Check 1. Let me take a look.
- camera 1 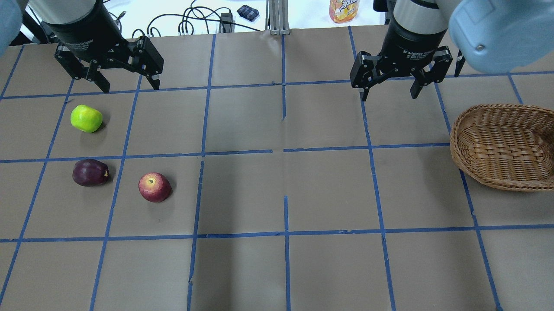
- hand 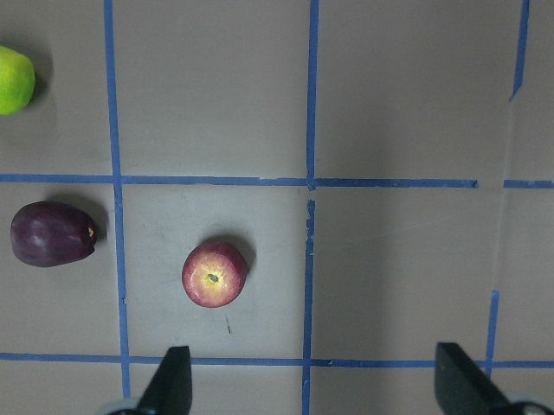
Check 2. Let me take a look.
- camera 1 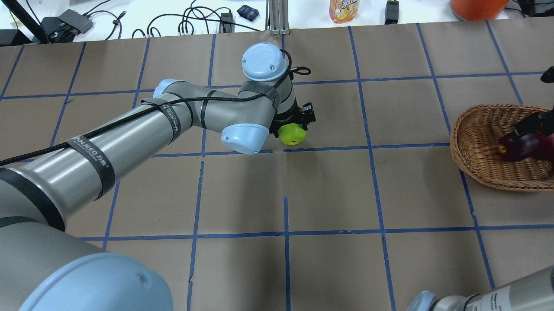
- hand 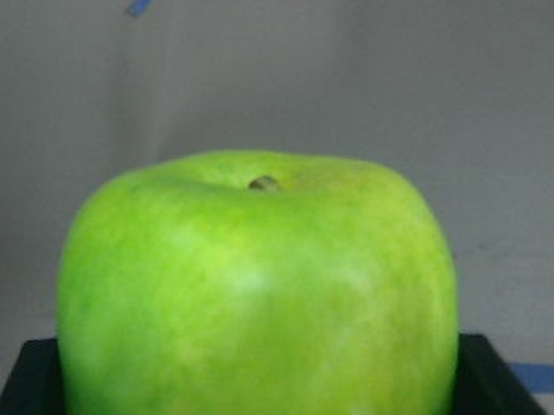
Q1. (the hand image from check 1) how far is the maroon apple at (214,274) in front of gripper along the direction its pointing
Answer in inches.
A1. 11.4 inches

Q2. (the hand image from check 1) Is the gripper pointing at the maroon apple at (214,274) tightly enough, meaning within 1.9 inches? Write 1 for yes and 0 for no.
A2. 0

